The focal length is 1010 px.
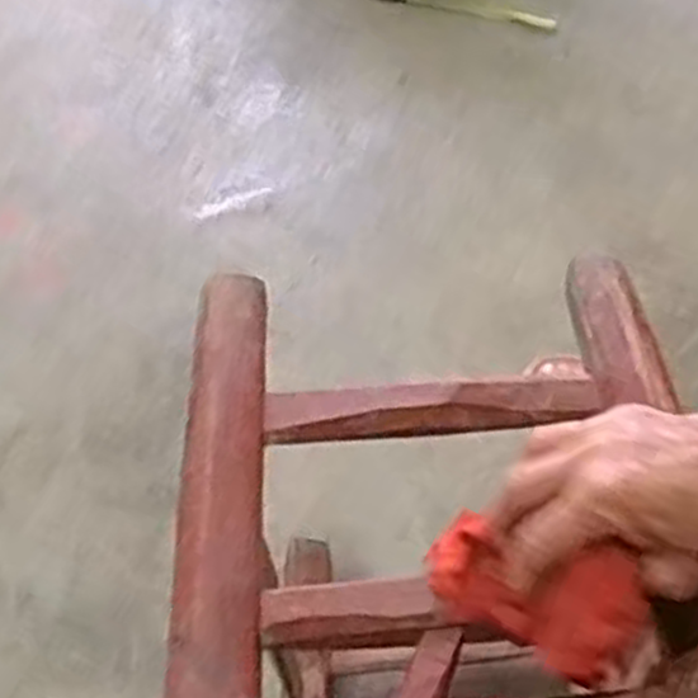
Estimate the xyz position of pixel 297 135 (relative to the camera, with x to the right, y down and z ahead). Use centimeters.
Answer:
(-6.4, -27.7, 130.6)

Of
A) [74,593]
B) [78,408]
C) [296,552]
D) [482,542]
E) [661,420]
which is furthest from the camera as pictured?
[78,408]

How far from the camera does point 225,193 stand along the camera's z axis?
1.24m

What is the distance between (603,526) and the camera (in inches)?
16.13

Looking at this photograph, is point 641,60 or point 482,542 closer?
point 482,542

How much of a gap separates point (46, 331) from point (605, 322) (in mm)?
743

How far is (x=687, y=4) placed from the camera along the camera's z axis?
151.8cm

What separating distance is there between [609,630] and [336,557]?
512 millimetres

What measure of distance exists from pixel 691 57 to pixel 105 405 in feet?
3.03

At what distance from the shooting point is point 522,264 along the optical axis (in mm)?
1159

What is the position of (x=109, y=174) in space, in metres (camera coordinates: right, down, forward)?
(-0.323, -0.242, 1.423)

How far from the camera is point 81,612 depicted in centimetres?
99.0

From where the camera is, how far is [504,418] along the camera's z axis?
55.4cm

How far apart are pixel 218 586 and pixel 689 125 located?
109.9 cm

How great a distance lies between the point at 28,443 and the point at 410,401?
665 millimetres

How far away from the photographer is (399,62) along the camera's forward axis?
60.71 inches

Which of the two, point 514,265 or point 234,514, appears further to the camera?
point 514,265

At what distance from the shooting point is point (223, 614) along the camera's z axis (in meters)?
0.48

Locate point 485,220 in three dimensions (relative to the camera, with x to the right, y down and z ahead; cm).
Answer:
(16.2, -15.3, 117.5)

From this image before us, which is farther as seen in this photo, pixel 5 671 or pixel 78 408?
pixel 78 408

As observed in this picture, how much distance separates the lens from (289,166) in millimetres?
1307

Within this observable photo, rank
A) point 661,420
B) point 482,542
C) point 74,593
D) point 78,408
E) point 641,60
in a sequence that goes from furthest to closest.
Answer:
point 641,60 > point 78,408 > point 74,593 > point 482,542 > point 661,420

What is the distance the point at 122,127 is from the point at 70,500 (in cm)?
58.1
